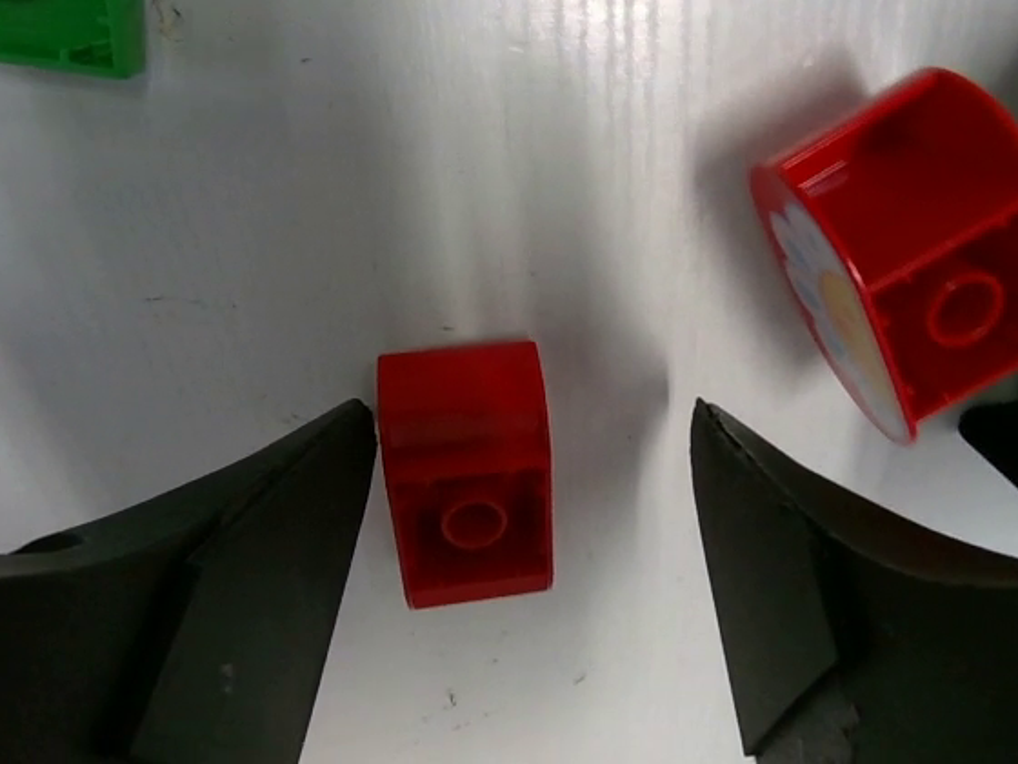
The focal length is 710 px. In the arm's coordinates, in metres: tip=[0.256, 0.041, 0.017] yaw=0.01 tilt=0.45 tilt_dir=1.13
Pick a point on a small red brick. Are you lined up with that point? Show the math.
Small red brick: at (464, 473)
Going straight down, the gripper lands at: (530, 417)
Offset right in the picture ≈ -0.015 m
Offset up in the picture ≈ -0.002 m
Picture right, in the arm's axes = (cos(yaw), sin(yaw)) = (cos(0.01), sin(0.01)) = (1.000, 0.010)
Picture up, in the arm's axes = (-sin(yaw), cos(yaw)) = (-0.010, 1.000)
Move = offset right × picture right + offset up × picture up = -0.015 × (1.000, 0.010) + (-0.002) × (-0.010, 1.000) = (-0.015, -0.002) m
New position = tip + move = (0.256, 0.041) + (-0.015, -0.002) = (0.241, 0.039) m
Distance to move = √((-0.015)² + (-0.002)²) = 0.015 m
Lined up (within 0.02 m)? 0.015 < 0.02, so yes
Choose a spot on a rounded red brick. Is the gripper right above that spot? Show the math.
Rounded red brick: at (915, 246)
Going straight down, the gripper lands at: (530, 417)
Offset right in the picture ≈ 0.053 m
Offset up in the picture ≈ 0.046 m
Picture right, in the arm's axes = (cos(yaw), sin(yaw)) = (cos(0.01), sin(0.01)) = (1.000, 0.010)
Picture up, in the arm's axes = (-sin(yaw), cos(yaw)) = (-0.010, 1.000)
Move = offset right × picture right + offset up × picture up = 0.053 × (1.000, 0.010) + 0.046 × (-0.010, 1.000) = (0.053, 0.047) m
New position = tip + move = (0.256, 0.041) + (0.053, 0.047) = (0.309, 0.088) m
Distance to move = √(0.053² + 0.047²) = 0.071 m
Lined up (within 0.02 m)? 0.071 ≥ 0.02, so no
